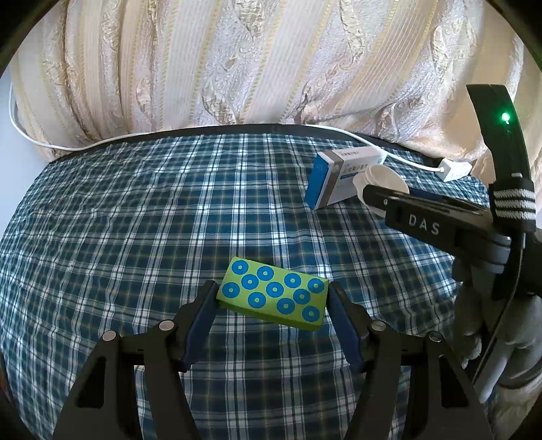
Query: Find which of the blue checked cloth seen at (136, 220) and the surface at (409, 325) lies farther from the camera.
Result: blue checked cloth seen at (136, 220)
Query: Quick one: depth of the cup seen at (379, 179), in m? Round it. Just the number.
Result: 0.18
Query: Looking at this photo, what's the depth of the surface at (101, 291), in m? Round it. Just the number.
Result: 0.14
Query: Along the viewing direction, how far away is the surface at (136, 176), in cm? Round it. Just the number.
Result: 24
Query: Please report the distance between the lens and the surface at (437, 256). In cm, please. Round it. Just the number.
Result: 20
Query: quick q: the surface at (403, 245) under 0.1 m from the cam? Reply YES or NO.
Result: NO
